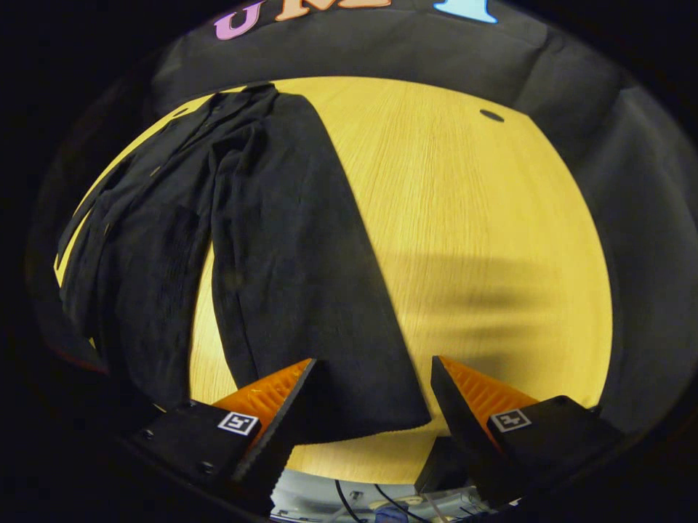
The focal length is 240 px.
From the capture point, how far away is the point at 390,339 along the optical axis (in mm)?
163

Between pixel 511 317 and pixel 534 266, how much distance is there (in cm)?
6.8

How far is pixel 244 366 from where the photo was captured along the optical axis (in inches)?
6.29

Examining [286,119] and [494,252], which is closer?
[494,252]

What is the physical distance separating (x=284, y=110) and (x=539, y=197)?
41.6cm

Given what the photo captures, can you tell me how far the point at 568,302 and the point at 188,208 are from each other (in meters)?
0.432

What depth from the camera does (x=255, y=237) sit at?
212 millimetres

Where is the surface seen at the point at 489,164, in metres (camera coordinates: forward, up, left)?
(0.248, 0.149, -0.176)

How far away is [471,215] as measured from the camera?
0.685 ft

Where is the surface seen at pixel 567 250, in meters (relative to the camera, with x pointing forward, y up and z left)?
(0.184, 0.022, -0.241)

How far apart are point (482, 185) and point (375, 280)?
7.03 inches

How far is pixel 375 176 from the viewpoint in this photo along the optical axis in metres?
0.238

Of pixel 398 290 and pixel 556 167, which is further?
pixel 556 167

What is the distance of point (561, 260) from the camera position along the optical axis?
7.07 inches

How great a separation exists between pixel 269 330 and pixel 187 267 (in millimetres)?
119

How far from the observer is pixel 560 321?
0.495ft

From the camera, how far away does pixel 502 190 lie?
22.5 cm

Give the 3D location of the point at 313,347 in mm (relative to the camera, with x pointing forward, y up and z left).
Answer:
(164, -71, 27)

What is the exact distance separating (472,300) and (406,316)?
0.057 meters

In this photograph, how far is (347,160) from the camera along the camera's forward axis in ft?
0.835
